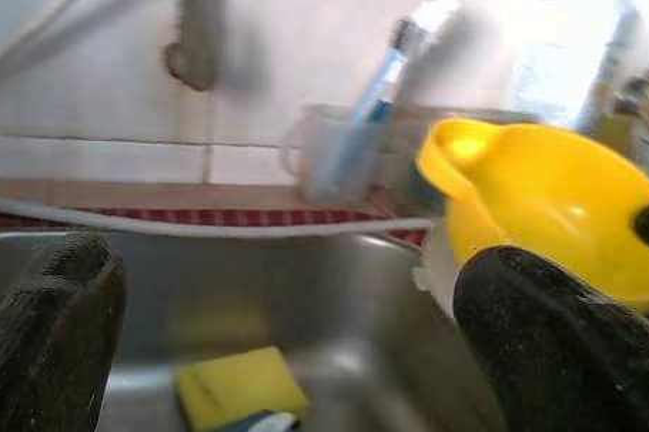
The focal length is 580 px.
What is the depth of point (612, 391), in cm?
6.4
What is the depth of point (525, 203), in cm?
29.5
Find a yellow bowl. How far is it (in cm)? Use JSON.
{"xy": [541, 190], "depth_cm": 29.5}
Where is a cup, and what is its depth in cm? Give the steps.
Position in the image: (328, 148)
Edges: (281, 148), (377, 161)
Apparent size = sqrt((377 - 281)^2 + (161 - 148)^2) = 97 px
Actual size ≈ 8.8 cm
Depth = focal length * actual size / apparent size = 580 * 8.8 / 97 = 52.6 cm
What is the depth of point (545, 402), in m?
0.077
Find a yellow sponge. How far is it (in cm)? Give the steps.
Position in the image: (221, 391)
Edges: (183, 403), (295, 380)
Apparent size = sqrt((295 - 183)^2 + (403 - 380)^2) = 114 px
Actual size ≈ 9.5 cm
Depth = focal length * actual size / apparent size = 580 * 9.5 / 114 = 48.3 cm
